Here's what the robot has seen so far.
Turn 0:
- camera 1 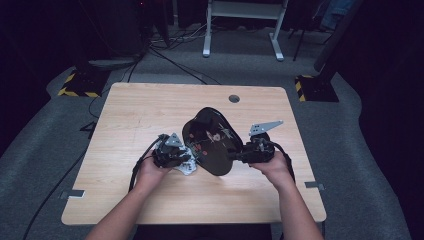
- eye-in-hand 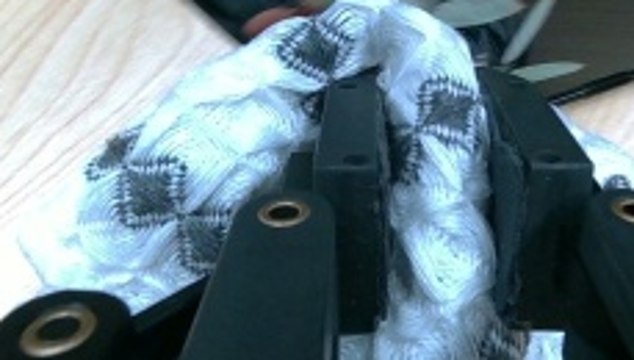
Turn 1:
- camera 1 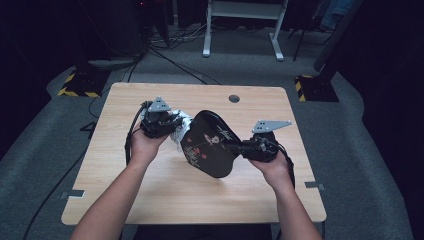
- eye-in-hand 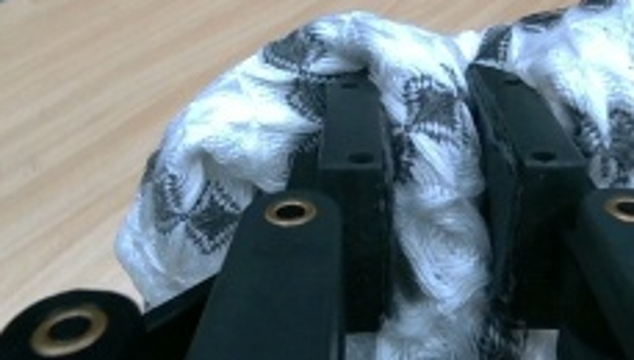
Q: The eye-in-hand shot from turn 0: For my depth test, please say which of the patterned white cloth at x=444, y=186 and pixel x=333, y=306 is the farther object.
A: The patterned white cloth at x=444, y=186
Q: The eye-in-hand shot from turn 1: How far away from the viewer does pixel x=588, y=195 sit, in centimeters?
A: 7.5 cm
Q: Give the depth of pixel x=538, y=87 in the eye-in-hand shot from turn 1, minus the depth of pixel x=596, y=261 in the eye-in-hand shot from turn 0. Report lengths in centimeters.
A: 3.2 cm
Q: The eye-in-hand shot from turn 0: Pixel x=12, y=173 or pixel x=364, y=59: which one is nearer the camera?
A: Pixel x=364, y=59
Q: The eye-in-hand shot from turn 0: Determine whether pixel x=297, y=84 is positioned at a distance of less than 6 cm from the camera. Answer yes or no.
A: No
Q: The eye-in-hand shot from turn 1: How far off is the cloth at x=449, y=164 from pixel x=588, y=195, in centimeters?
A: 2.4 cm
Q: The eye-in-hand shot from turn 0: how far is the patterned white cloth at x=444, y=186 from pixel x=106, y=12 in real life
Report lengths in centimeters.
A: 10.9 cm
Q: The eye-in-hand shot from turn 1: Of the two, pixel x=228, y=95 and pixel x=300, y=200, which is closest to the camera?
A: Pixel x=300, y=200
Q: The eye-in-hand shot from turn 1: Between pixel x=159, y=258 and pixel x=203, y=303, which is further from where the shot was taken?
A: Pixel x=159, y=258
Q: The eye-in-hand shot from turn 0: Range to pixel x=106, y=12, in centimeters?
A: 15.8 cm
